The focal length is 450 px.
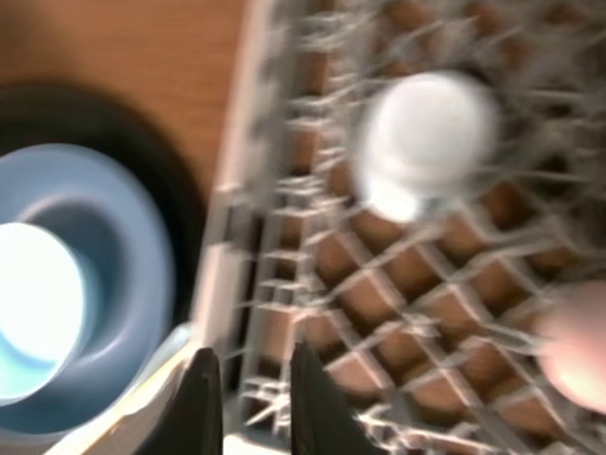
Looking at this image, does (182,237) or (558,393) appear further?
(182,237)

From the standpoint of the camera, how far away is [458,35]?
0.325m

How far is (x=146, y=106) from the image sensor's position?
0.361 meters

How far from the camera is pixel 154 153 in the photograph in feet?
1.125

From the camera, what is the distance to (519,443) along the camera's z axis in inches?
11.14

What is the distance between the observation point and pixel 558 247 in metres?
0.298

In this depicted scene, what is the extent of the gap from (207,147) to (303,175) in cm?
8.3

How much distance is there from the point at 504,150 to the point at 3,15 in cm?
44.6

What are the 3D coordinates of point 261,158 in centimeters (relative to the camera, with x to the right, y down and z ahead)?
(-2.6, -4.2, 27.5)

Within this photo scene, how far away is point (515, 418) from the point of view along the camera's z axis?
0.289 meters

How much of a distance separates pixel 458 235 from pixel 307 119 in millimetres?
132

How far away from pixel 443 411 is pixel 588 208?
156mm

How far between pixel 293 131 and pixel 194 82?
0.099 m

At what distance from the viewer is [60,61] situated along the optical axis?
377 mm

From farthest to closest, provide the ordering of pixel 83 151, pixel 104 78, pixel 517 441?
1. pixel 104 78
2. pixel 83 151
3. pixel 517 441

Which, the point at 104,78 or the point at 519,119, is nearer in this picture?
the point at 519,119

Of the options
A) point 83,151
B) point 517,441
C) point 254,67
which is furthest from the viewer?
point 83,151

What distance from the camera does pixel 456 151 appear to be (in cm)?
21.8

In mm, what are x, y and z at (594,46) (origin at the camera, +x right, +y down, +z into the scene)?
(189, -119, 307)

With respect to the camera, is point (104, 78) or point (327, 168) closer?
point (327, 168)

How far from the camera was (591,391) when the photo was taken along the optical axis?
23.8 cm

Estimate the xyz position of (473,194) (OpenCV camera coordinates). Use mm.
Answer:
(113, -22, 309)

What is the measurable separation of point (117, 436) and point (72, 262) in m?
0.133
